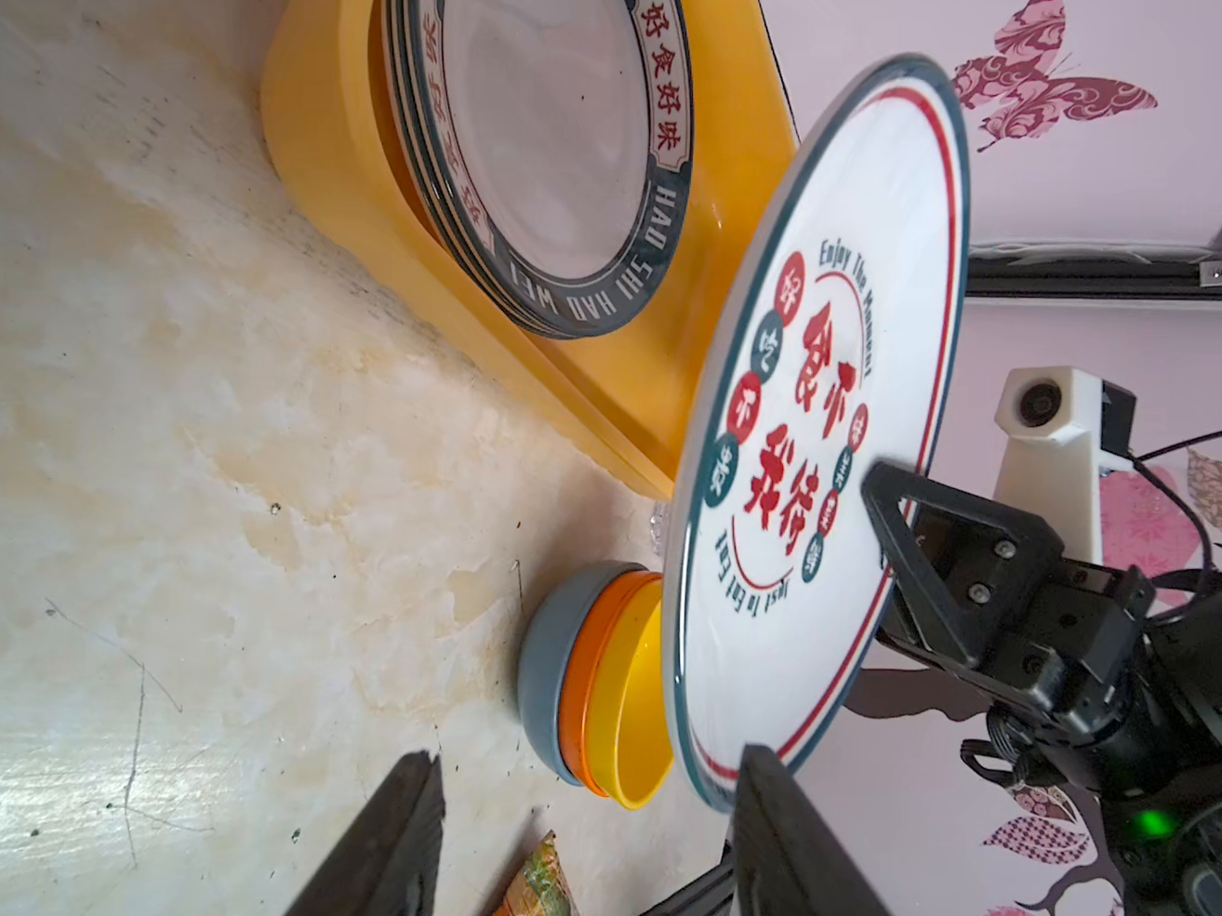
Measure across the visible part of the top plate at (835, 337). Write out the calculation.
True size: about 19.2 cm
Opposite edges: (706, 801), (919, 58)
Apparent size = sqrt((919 - 706)^2 + (801 - 58)^2) = 773 px
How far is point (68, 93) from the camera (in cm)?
16.2
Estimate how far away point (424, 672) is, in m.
0.293
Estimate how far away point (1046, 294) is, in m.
0.785
